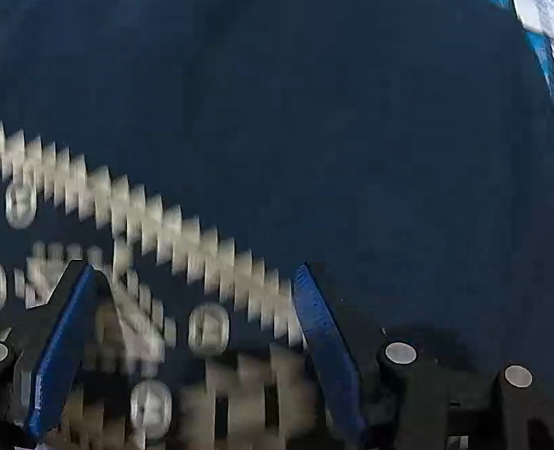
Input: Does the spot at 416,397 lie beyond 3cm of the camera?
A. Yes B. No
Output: A
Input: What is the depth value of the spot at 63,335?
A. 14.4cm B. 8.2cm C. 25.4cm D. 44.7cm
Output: B
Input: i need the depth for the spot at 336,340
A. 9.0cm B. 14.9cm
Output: A
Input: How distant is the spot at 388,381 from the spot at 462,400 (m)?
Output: 0.016m.
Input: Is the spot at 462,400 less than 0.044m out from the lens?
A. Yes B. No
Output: B
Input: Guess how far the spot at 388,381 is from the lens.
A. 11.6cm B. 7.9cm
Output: B
